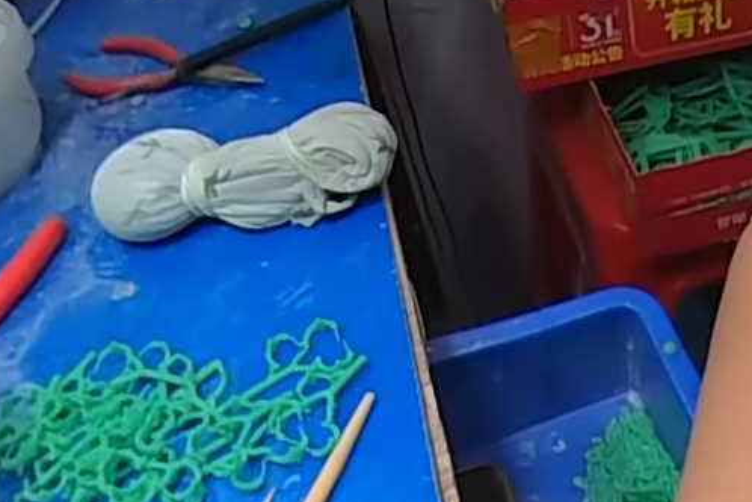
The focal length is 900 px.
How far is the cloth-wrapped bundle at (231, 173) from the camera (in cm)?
42.1
